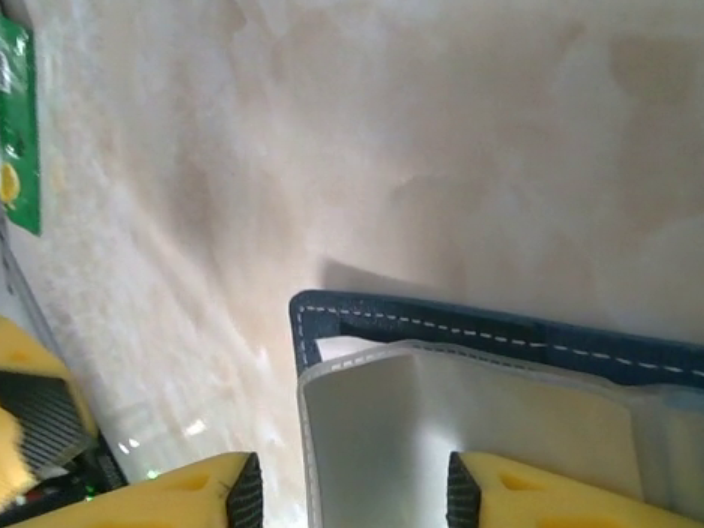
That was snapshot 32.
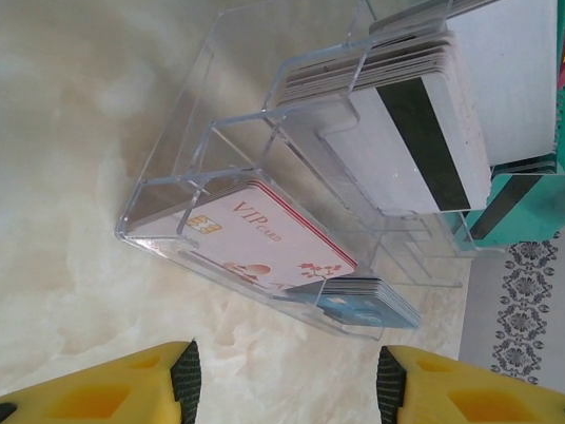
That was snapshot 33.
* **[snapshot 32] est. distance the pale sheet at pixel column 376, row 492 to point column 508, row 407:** 4 cm
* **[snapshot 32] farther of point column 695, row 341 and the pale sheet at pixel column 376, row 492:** the pale sheet at pixel column 376, row 492
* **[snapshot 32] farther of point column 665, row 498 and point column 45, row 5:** point column 45, row 5
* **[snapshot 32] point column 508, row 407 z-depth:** 9 cm
